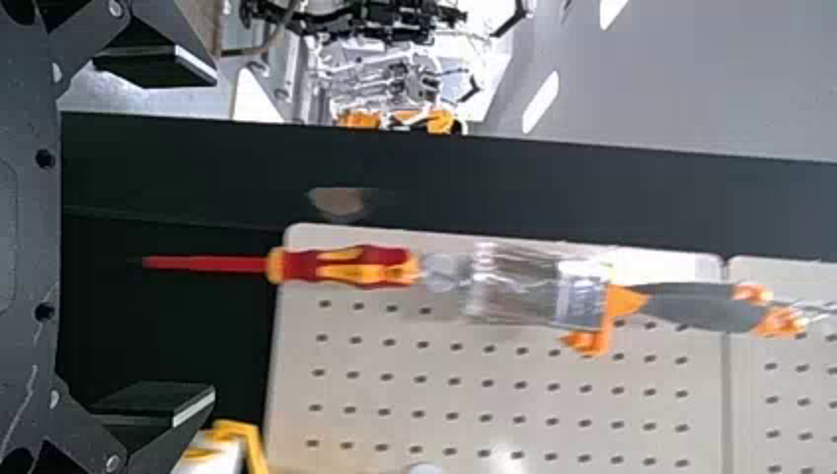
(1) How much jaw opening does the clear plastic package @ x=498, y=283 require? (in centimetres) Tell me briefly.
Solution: roughly 5.1 centimeters
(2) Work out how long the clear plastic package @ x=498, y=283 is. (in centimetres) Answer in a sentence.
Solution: My estimate is 14.3 centimeters.
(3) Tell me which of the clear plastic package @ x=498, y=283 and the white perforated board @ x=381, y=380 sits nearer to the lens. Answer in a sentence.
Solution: Pretty sure it's the clear plastic package.
